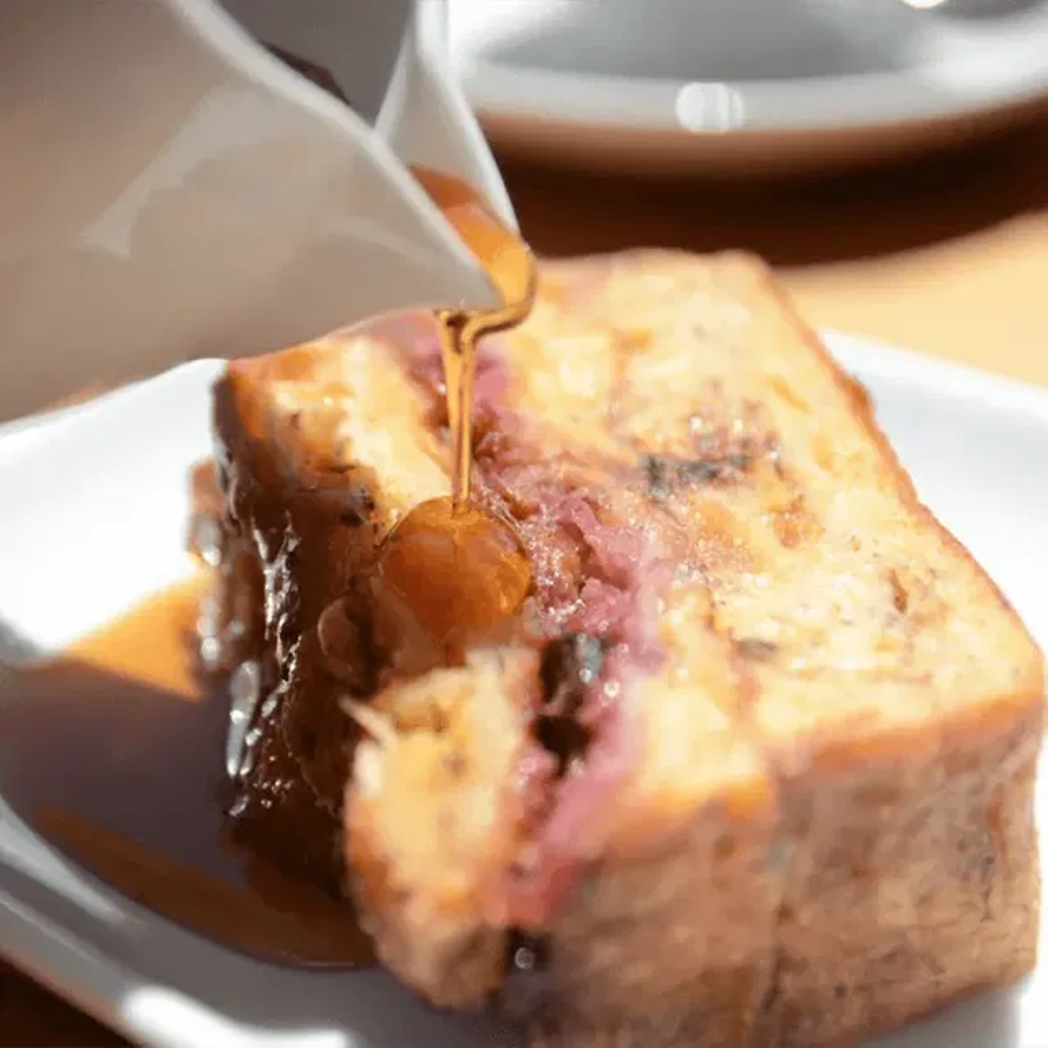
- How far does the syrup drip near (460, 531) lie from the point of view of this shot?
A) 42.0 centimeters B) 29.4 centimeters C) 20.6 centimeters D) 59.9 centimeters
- B
